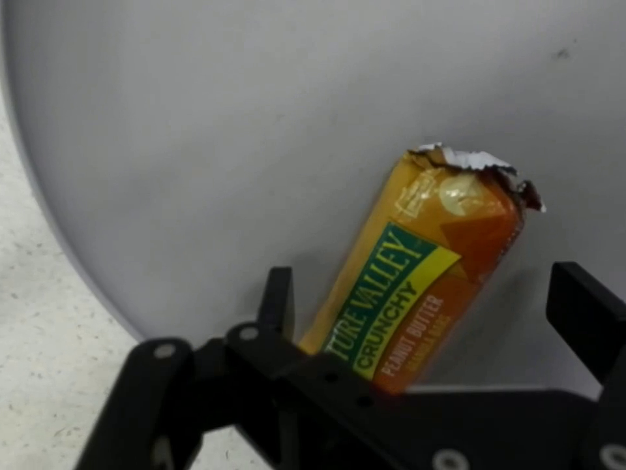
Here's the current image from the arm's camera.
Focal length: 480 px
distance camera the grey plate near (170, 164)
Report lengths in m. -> 0.166 m
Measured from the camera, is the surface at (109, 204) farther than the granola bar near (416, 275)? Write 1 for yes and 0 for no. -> 1
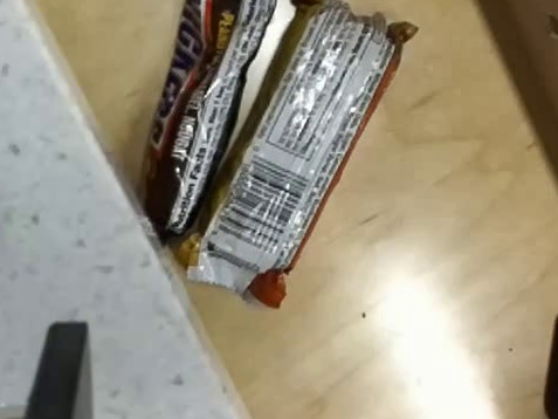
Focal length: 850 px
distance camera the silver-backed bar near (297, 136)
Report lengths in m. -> 0.313 m
